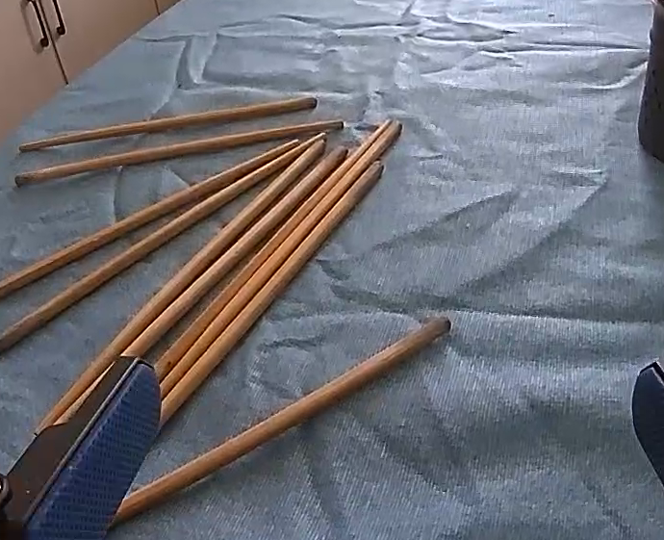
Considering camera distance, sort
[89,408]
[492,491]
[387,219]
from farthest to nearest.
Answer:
[387,219] → [492,491] → [89,408]

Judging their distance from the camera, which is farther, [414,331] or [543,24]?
[543,24]

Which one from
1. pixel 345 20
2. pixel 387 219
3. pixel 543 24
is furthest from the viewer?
pixel 345 20

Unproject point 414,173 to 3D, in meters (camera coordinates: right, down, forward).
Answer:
(0.047, -0.055, 0.332)

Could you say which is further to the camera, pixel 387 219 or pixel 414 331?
pixel 387 219

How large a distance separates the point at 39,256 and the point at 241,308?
0.145m

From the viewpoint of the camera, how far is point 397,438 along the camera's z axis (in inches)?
8.48

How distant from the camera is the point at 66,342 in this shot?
0.274 metres

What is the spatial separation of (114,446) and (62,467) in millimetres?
16

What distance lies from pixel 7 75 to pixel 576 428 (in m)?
1.224

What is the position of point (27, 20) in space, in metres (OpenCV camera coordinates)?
(-0.661, -0.498, 1.050)

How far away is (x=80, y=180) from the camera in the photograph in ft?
1.235

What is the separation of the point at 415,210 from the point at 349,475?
15.2 centimetres

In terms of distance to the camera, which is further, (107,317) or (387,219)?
(387,219)

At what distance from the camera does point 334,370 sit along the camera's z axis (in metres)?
0.244

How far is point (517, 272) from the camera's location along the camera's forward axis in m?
0.266

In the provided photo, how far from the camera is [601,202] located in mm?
291

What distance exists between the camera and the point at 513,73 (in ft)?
1.314

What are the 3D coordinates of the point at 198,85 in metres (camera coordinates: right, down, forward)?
(-0.110, -0.146, 0.454)

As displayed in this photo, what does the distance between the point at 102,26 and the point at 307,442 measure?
4.421 ft

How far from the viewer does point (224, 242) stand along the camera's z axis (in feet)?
1.007

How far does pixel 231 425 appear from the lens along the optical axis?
230 mm

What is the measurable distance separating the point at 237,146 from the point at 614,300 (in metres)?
0.252
